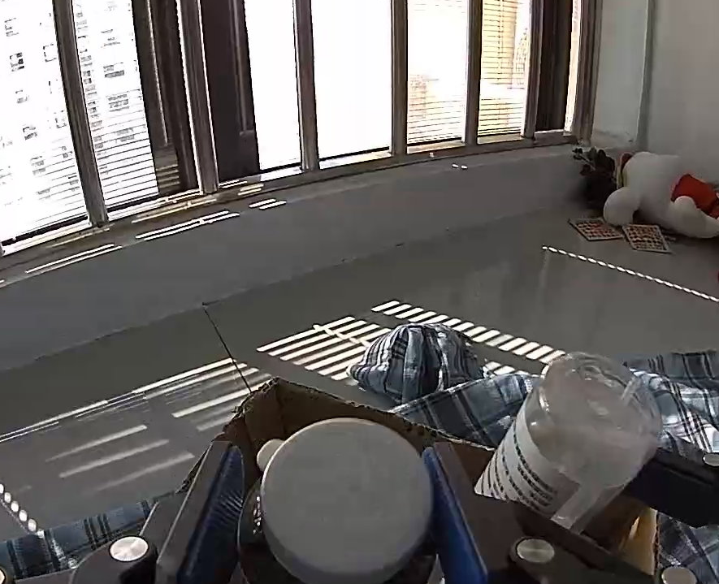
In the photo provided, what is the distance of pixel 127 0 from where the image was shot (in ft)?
1.210

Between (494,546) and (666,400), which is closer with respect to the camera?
(494,546)

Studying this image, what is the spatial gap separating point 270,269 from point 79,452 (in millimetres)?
272

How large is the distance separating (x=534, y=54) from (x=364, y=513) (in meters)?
0.709

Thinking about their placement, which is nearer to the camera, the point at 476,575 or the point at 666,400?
the point at 476,575

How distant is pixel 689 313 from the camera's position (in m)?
0.477

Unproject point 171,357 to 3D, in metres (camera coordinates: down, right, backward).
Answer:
(0.058, -0.169, -0.425)

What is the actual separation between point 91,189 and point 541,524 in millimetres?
476

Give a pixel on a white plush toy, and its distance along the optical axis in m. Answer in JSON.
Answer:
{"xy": [661, 199], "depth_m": 0.620}

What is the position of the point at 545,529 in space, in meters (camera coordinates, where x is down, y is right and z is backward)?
(0.044, 0.036, -0.083)

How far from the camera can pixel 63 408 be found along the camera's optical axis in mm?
363

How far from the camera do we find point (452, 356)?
15.18 inches

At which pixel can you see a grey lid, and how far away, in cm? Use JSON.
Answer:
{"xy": [346, 512], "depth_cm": 9.6}

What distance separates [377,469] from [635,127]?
89.8 cm

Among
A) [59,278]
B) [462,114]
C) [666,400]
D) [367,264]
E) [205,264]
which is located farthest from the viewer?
[462,114]

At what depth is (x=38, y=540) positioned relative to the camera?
0.243 m

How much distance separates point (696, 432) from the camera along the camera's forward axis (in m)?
0.325

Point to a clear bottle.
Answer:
(572,439)

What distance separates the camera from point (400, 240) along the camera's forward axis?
0.594 meters

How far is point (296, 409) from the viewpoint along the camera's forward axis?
0.255 metres
